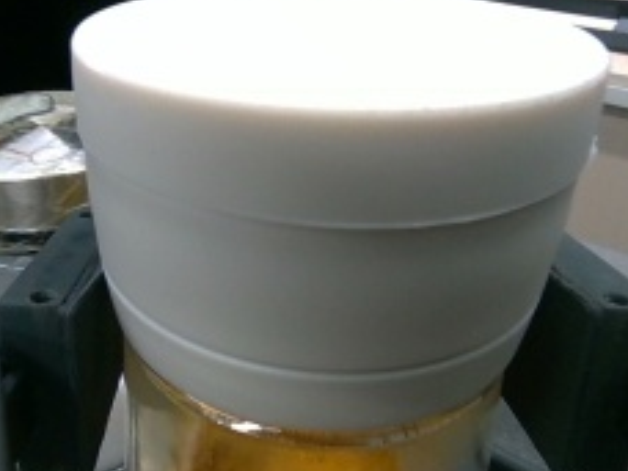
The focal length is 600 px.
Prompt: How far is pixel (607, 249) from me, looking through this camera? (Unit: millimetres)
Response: 1560 millimetres.

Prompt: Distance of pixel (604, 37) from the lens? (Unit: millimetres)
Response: 1560 millimetres.

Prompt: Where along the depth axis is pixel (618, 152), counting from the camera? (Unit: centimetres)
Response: 143.2 centimetres.

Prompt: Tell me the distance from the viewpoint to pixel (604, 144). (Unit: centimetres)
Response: 143.9 centimetres.

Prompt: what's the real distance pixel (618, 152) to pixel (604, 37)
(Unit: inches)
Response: 13.3 inches.

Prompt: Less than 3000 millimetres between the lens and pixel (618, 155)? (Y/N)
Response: Y.

